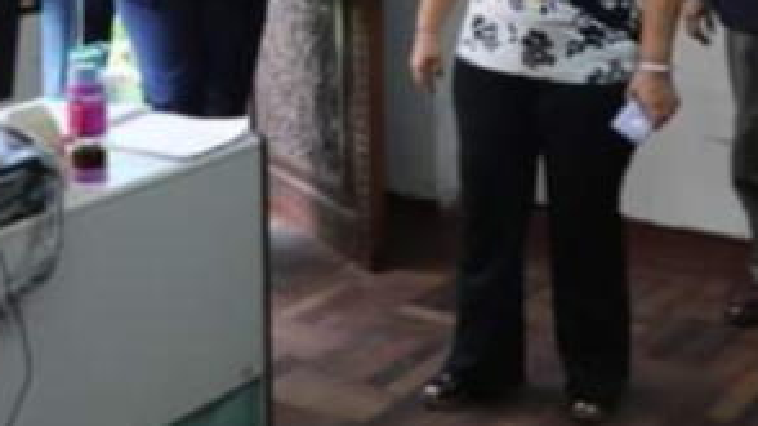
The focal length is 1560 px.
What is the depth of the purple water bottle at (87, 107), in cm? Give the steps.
Endpoints: (85, 65), (86, 139)
Actual size ≈ 12.6 cm
Size in the image = sqrt((86 - 85)^2 + (139 - 65)^2) = 74 px
Distance = focal length * actual size / size in the image = 1560 * 12.6 / 74 = 265.6 cm
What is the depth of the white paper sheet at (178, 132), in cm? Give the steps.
Endpoints: (110, 128), (245, 136)
Actual size ≈ 24.3 cm
Size in the image = sqrt((245 - 110)^2 + (136 - 128)^2) = 135 px
Distance = focal length * actual size / size in the image = 1560 * 24.3 / 135 = 280.8 cm
